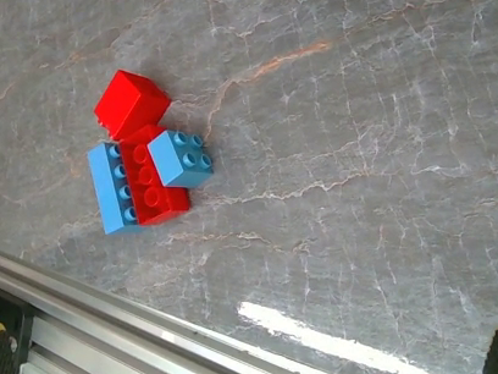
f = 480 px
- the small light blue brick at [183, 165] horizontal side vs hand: left
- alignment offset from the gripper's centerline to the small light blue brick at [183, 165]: 4.0cm left, 6.0cm down
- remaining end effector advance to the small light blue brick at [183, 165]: 20.3cm
